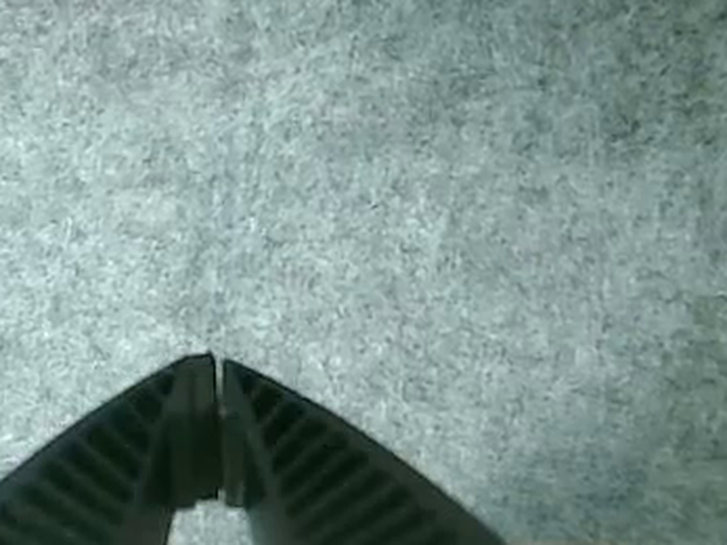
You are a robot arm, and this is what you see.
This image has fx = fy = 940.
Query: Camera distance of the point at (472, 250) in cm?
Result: 22.0
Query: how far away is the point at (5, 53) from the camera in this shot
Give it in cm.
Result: 20.3
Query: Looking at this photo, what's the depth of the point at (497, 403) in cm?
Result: 23.2
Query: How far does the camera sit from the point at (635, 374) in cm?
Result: 23.2
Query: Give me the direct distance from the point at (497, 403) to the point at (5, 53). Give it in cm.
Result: 14.0
